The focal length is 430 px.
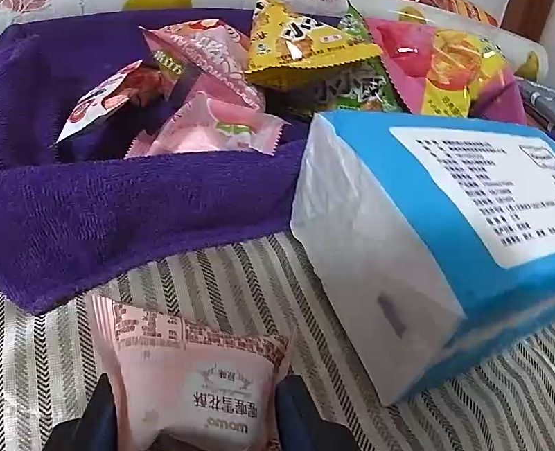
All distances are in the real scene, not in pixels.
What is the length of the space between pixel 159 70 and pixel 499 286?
19.6 cm

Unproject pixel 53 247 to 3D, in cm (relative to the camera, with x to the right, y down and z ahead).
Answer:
(-7.4, 0.6, 12.8)

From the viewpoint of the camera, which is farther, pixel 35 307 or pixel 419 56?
pixel 419 56

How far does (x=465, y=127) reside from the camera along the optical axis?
0.17 metres

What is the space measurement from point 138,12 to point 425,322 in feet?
0.94

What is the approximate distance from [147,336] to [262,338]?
3.6cm

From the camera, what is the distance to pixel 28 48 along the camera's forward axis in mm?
188

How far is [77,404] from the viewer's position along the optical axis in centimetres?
10.9

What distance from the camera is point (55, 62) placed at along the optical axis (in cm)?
24.9

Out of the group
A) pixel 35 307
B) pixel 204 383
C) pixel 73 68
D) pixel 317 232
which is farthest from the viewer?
pixel 73 68

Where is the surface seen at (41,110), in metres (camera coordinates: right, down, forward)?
(-0.114, -0.061, 0.184)

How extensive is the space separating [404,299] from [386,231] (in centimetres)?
2.0

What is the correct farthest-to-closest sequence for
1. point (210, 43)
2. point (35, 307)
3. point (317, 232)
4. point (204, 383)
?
point (210, 43)
point (317, 232)
point (35, 307)
point (204, 383)

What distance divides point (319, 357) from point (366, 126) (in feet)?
0.27

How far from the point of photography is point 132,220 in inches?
5.57

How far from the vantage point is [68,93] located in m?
0.23

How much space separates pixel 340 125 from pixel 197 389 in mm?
96

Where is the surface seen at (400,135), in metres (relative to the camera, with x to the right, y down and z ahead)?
(0.043, -0.032, 0.142)

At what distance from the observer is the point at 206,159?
0.485 feet

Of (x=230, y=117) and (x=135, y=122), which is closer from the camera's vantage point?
(x=230, y=117)

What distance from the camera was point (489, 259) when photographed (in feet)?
0.36

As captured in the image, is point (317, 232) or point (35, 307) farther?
point (317, 232)

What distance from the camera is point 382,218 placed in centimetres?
12.3
